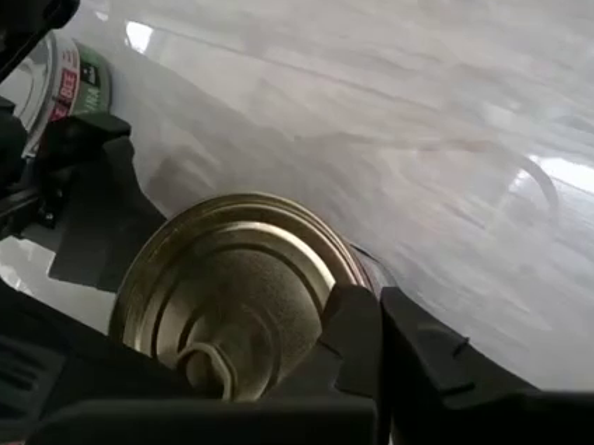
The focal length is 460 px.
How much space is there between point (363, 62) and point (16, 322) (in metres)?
0.127

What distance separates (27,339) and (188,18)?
0.157 meters

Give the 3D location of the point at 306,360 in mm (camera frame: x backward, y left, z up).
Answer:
(-69, -2, -21)

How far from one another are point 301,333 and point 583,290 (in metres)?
0.073

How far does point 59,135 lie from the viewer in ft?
0.561

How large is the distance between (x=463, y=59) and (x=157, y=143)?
134 millimetres

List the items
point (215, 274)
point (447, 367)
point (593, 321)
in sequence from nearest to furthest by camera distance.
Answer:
point (447, 367), point (593, 321), point (215, 274)

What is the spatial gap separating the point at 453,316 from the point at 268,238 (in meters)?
0.057

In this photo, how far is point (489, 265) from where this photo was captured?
12.4cm

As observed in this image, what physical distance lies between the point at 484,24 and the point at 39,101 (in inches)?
6.84

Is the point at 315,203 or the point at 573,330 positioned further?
the point at 315,203

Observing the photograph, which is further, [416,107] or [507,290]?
[416,107]

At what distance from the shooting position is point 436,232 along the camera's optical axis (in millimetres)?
133

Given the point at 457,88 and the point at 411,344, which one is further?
the point at 457,88

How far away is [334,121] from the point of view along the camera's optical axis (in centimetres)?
15.9

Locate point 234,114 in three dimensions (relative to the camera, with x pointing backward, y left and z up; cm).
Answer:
(-18.5, 2.5, 4.4)

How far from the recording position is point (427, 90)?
0.142m

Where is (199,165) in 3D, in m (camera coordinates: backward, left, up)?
(-0.191, 0.040, 0.023)

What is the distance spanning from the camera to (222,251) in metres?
0.131

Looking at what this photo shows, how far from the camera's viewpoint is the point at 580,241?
11.2 cm

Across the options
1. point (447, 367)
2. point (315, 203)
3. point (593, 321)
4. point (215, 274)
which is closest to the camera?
point (447, 367)

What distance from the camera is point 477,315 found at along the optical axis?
0.405 ft

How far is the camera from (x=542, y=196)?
0.119 m
